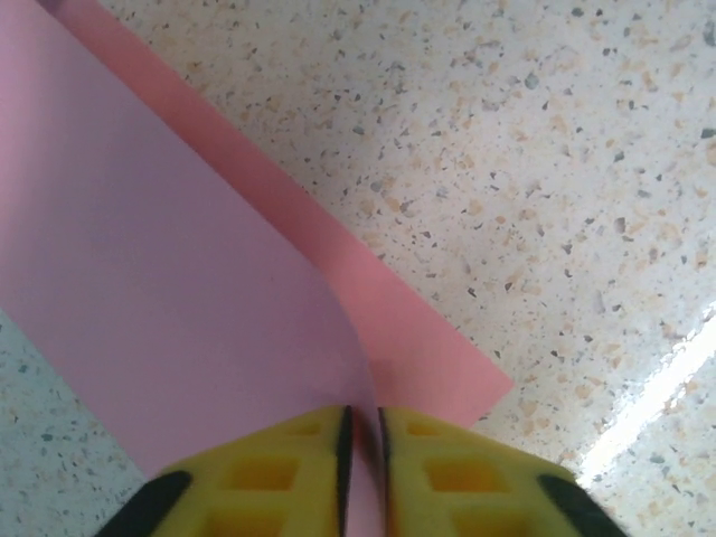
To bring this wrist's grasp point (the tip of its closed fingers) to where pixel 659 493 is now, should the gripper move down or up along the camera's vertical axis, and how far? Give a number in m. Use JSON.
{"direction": "down", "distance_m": 0.020}

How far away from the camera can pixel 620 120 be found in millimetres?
100

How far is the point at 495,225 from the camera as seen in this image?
110 mm

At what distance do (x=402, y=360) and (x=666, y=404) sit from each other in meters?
0.063

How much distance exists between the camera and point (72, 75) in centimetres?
14.0

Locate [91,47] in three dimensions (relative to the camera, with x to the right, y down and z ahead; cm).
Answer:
(-8.6, -7.1, 13.9)

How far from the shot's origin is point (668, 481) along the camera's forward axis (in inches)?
4.01

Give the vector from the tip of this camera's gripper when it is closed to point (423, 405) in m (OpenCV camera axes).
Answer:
(0.016, 0.002, 0.022)

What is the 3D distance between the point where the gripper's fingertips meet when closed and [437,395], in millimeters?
29

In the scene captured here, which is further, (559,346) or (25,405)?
(25,405)

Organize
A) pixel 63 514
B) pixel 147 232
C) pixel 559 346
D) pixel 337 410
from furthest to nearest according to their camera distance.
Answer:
pixel 63 514 > pixel 147 232 > pixel 559 346 > pixel 337 410

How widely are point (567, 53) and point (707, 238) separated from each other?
0.175ft

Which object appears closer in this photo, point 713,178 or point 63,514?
point 713,178

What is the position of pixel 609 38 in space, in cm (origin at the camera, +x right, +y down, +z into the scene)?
(5.8, -5.3, 10.0)

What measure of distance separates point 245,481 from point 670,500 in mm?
100

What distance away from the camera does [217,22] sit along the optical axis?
0.128 meters

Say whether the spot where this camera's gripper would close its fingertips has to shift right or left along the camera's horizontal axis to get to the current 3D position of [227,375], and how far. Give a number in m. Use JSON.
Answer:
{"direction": "left", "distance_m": 0.040}

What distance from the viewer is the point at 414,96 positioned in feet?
0.372

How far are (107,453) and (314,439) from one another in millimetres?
115

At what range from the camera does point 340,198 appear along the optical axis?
0.121 m

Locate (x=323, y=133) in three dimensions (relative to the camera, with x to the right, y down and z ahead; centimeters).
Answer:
(-0.9, -3.7, 12.1)

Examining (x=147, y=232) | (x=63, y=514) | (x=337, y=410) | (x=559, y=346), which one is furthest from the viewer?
(x=63, y=514)

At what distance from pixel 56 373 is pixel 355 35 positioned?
5.94 inches

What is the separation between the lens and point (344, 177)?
0.393 ft

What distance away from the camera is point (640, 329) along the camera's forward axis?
0.334 feet
